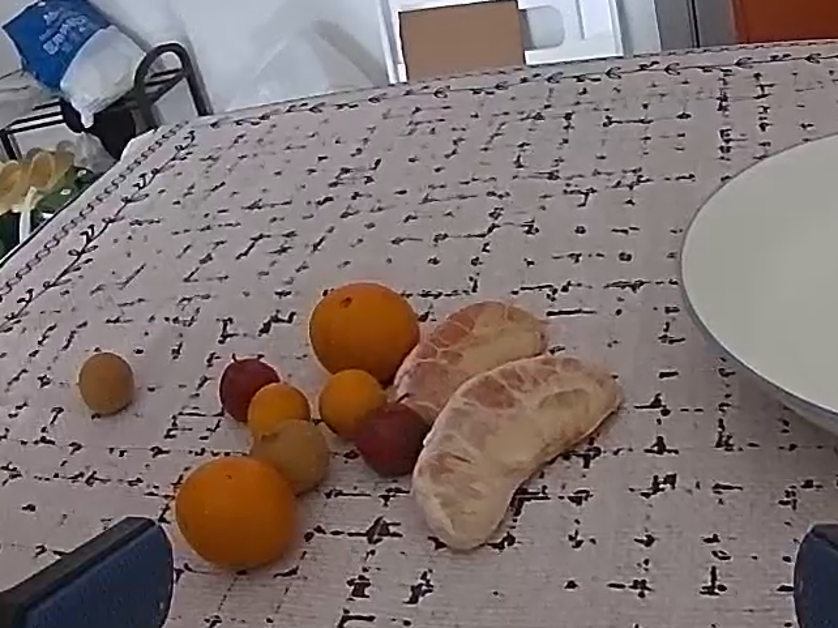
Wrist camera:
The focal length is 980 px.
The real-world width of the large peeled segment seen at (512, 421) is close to 4 cm.
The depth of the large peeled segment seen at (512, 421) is 32 cm.
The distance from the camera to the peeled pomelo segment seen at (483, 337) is 37 cm.
